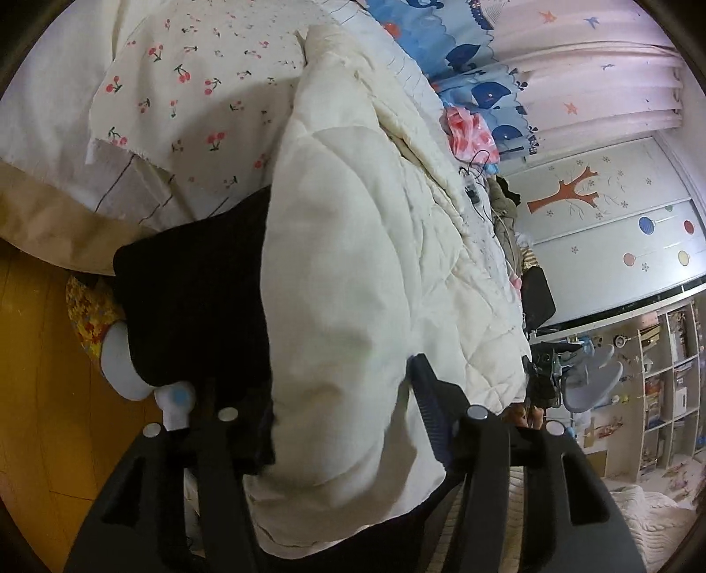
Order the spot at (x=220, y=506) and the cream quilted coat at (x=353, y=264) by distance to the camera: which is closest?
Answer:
The spot at (x=220, y=506), I think.
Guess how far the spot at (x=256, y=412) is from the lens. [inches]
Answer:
The depth is 3.1 in.
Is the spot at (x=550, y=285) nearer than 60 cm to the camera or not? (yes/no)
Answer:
No.
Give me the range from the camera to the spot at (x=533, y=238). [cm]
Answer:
Estimated at 153.2 cm.
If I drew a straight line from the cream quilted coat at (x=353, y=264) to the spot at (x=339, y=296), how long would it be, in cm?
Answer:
About 1.2 cm apart.
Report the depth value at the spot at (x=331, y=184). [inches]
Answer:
Around 3.7 in.
